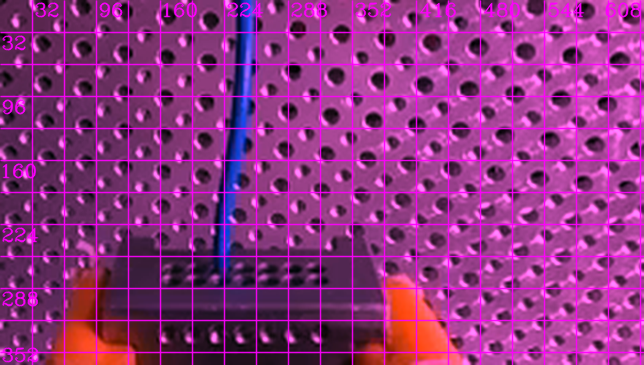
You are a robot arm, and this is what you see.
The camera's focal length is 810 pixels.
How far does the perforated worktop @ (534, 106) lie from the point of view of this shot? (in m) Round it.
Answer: 0.38
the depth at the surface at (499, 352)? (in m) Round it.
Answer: 0.45
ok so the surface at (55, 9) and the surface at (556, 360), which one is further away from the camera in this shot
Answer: surface at (556, 360)
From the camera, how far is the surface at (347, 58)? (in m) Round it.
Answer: 0.37
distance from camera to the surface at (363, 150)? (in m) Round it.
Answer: 0.40
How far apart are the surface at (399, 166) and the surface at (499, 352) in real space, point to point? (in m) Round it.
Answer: 0.12
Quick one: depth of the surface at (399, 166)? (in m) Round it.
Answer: 0.40
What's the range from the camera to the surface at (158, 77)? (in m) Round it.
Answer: 0.38
